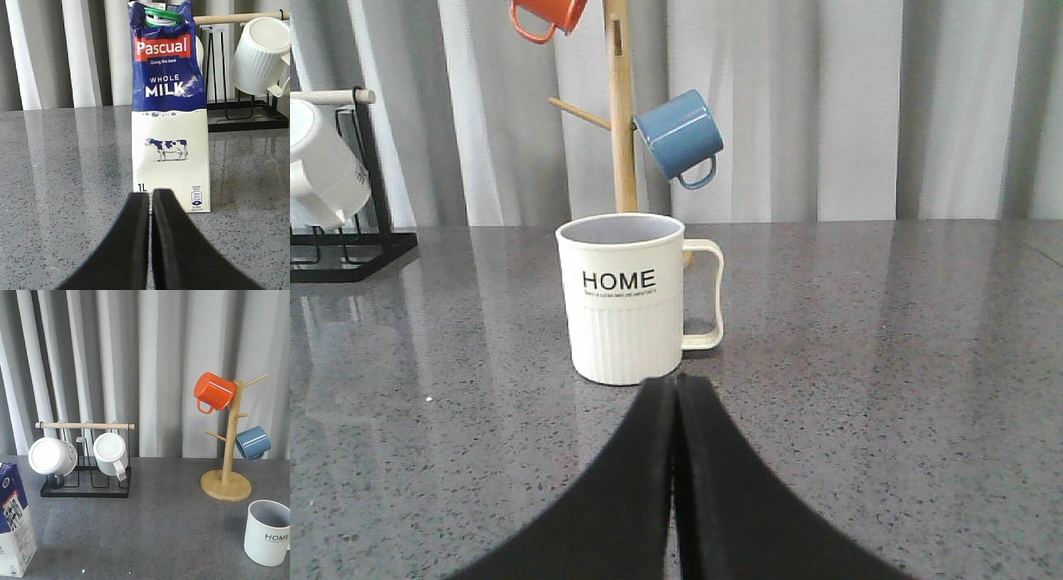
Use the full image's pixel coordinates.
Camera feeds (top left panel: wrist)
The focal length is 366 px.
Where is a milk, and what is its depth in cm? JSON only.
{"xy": [169, 107], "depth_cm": 32.2}
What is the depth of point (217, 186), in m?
0.411
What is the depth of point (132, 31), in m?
0.311
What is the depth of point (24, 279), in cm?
28.6
